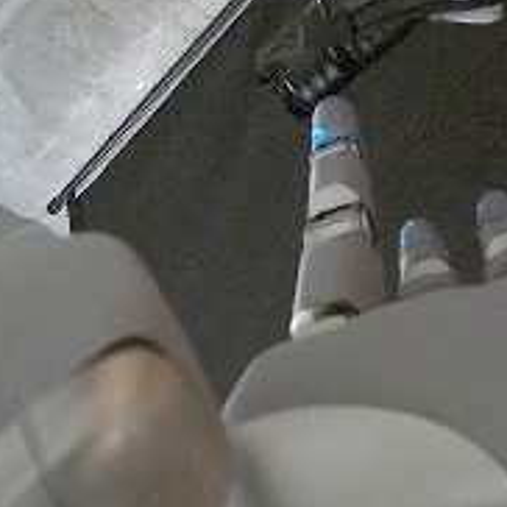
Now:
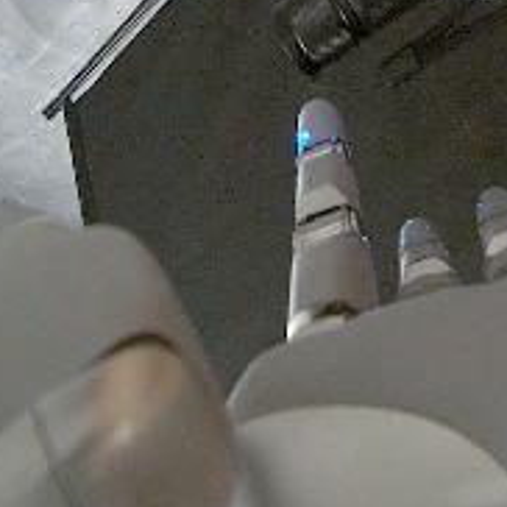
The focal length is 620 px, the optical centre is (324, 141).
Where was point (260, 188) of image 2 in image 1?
[260, 274]
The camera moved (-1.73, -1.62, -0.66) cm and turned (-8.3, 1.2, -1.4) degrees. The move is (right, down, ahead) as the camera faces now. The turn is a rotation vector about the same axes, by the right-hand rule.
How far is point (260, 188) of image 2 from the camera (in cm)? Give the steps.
In image 1: (260, 274)
Lens distortion: small, but non-square pixels can throw off triangulation
Estimated depth ≈ 78.1 cm
